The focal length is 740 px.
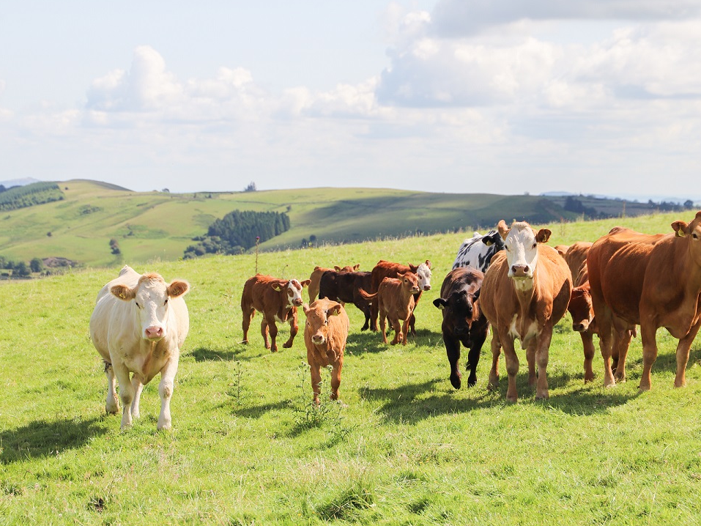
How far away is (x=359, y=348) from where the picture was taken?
1653 centimetres

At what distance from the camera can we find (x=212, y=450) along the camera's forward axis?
9.89 metres

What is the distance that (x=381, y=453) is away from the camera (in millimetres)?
9086

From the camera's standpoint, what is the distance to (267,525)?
22.3 ft

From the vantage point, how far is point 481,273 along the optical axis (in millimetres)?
13909

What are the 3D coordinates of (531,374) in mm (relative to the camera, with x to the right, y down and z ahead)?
(2931, 1811, 12059)

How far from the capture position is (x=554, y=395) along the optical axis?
37.5ft

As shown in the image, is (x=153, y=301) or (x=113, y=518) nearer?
(x=113, y=518)

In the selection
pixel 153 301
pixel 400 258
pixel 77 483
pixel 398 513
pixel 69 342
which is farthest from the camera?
pixel 400 258

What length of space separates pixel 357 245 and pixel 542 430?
2413cm

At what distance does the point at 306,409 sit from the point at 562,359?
5383mm

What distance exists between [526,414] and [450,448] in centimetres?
184

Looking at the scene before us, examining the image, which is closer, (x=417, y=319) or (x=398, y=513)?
(x=398, y=513)

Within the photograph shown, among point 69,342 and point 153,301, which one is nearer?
point 153,301

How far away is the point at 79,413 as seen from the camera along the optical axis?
12.3 m

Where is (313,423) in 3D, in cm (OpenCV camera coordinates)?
(-54, 236, 1087)

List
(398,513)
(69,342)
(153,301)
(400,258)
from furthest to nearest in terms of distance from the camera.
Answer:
(400,258)
(69,342)
(153,301)
(398,513)

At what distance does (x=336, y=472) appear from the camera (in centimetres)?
778

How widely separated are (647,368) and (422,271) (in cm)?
730

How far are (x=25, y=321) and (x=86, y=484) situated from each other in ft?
50.6

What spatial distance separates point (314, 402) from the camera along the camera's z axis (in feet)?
38.0

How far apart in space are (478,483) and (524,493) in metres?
0.58

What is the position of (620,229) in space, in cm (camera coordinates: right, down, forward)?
(513, -63, 1417)
